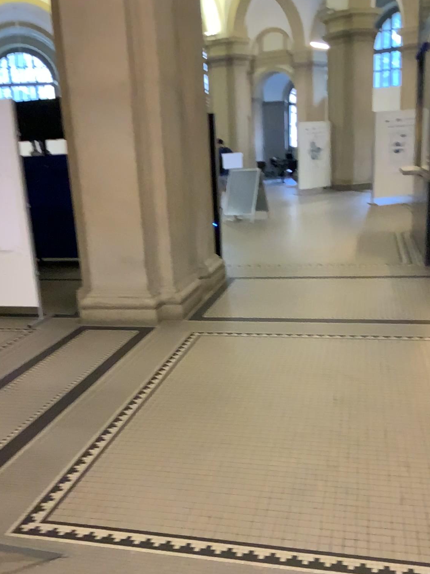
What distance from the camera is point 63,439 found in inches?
122

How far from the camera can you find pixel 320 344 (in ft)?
14.4

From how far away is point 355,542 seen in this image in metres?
2.21

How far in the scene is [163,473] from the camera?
275 centimetres

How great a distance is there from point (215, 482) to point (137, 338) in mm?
2188

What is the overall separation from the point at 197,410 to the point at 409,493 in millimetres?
1264

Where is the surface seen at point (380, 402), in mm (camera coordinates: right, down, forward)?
(924, 640, 3398)

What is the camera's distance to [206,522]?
7.78 feet

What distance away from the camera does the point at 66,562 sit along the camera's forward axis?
2.17 meters

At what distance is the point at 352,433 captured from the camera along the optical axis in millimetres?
3051

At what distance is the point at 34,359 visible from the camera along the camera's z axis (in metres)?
4.34

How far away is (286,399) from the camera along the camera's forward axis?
3493 millimetres

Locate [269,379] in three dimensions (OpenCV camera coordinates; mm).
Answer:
(339, 574, 3793)

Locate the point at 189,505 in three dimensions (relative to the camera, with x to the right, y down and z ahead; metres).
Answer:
(-0.11, 0.90, 2.49)
